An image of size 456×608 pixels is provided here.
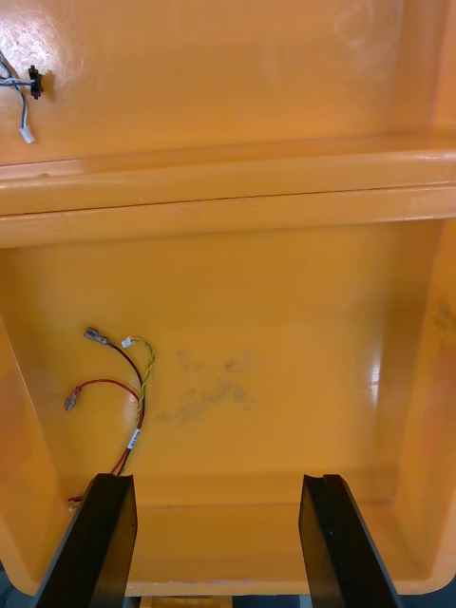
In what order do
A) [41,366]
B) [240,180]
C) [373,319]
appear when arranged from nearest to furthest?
1. [240,180]
2. [373,319]
3. [41,366]

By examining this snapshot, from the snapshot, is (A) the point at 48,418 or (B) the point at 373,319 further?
(A) the point at 48,418

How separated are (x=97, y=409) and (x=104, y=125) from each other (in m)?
0.208

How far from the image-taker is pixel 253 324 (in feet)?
0.864

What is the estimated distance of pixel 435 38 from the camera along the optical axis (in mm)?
191

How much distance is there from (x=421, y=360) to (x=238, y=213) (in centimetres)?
18.7

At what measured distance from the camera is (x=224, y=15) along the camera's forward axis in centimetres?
18.8

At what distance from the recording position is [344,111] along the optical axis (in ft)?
0.675

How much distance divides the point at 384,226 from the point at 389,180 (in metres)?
0.081

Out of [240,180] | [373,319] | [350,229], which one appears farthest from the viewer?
[373,319]

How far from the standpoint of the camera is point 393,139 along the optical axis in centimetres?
20.2

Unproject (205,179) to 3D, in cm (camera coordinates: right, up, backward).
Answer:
(-0.6, 5.4, -16.2)

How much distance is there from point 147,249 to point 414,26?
18.8 centimetres

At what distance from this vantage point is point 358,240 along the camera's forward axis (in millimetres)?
237

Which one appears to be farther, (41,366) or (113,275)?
(41,366)

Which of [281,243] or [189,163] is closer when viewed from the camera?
[189,163]

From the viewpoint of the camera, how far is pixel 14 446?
0.282 meters

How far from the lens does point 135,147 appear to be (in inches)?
8.49

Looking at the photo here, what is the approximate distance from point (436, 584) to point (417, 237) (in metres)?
0.266

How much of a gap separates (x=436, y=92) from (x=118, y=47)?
0.172 metres

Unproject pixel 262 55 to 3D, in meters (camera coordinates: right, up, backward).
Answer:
(0.022, 0.131, -0.195)

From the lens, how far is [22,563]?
0.284 m

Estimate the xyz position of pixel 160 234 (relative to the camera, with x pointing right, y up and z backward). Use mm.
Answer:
(-27, 32, -172)
